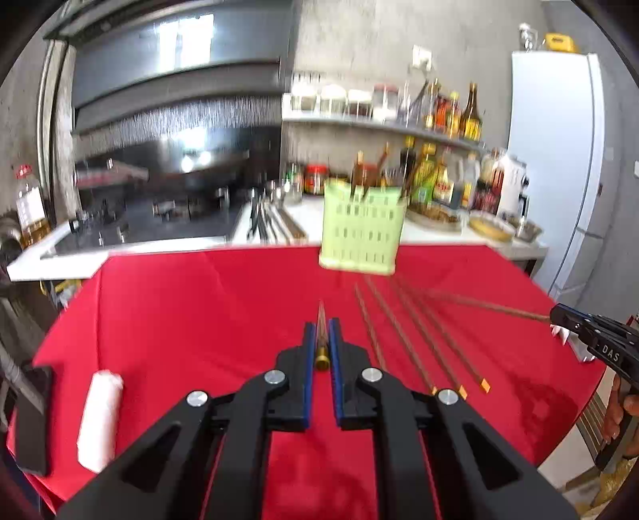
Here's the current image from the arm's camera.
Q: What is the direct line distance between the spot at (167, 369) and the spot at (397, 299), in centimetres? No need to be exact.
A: 34 centimetres.
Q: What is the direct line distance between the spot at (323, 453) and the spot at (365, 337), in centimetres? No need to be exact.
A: 16 centimetres.
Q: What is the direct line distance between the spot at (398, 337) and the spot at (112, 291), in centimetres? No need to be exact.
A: 48 centimetres.
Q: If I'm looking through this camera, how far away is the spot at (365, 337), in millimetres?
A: 300 millimetres.
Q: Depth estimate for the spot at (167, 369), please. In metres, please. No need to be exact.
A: 0.23 metres.
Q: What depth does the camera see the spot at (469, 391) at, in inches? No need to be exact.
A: 9 inches.
